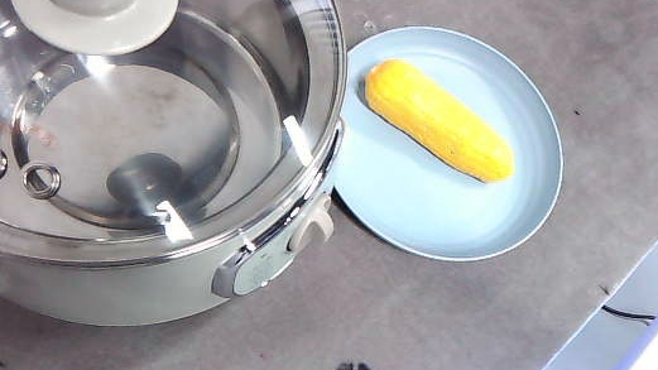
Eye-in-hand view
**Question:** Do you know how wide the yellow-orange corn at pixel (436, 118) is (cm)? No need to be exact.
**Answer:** 4 centimeters

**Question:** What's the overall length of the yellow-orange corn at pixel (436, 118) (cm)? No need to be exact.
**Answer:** 13 centimeters

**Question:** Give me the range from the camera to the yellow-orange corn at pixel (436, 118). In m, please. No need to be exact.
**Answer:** 0.43 meters

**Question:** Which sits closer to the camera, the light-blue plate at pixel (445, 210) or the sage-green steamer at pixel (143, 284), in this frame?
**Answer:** the sage-green steamer

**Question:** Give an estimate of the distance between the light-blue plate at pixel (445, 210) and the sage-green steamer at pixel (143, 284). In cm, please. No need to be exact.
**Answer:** 25 centimeters

